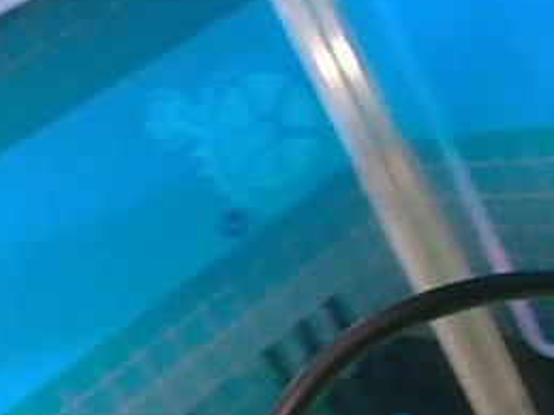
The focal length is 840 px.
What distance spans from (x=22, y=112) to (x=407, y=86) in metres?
0.362

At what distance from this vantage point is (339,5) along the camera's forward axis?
832 mm

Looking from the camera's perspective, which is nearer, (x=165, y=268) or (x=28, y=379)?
(x=28, y=379)

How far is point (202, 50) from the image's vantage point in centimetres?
80.0

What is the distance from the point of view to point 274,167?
0.839 meters

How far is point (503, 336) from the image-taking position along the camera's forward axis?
932 millimetres

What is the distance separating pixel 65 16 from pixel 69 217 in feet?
0.575

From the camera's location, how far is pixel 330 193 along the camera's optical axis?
0.871 metres

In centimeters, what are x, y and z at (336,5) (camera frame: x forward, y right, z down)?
(83.1, 5.7, -19.5)

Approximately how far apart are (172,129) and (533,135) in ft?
1.053

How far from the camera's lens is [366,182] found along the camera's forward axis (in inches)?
34.97

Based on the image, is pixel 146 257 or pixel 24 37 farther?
pixel 146 257

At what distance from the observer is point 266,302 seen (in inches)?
32.88

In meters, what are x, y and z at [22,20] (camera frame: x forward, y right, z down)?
(0.717, -0.218, -0.159)

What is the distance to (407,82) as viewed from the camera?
0.821 metres

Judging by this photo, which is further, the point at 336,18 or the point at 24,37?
the point at 336,18

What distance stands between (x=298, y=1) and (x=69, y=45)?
22.9 cm

